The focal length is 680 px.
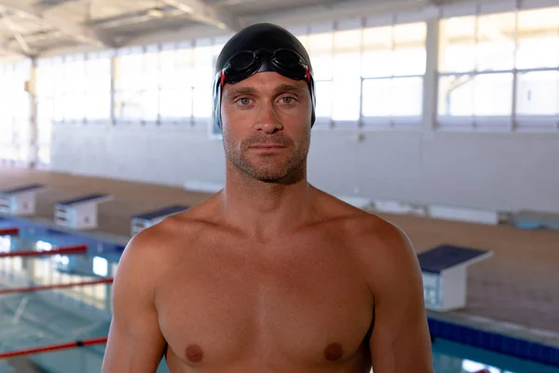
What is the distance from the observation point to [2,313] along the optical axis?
6.73 meters

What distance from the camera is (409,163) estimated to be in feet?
46.1

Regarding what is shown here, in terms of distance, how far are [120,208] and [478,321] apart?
9624 mm

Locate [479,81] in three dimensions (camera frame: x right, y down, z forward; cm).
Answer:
(383, -201, 1302)

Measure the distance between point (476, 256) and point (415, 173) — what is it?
25.4 ft

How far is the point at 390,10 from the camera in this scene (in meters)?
14.4

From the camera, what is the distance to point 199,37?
19.0 meters

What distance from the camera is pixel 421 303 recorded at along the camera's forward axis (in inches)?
60.9

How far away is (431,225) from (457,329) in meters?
6.54

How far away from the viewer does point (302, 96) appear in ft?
4.86

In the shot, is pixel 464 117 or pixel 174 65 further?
pixel 174 65

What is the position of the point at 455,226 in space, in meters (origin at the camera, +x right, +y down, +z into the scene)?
(3.19, 0.72, 12.32)

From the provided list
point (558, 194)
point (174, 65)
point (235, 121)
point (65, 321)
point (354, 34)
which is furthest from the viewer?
point (174, 65)

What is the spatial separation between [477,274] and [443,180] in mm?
5498

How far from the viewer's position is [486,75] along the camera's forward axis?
42.2 ft

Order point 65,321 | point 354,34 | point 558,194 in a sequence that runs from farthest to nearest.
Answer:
point 354,34 → point 558,194 → point 65,321

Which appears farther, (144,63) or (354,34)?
(144,63)

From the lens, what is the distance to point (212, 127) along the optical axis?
18219mm

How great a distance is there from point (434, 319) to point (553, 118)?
719cm

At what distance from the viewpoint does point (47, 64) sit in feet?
84.7

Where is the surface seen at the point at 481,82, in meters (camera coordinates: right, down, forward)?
(3.87, -1.99, 13.02)

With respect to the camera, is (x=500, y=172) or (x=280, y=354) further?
(x=500, y=172)

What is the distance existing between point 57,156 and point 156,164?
263 inches
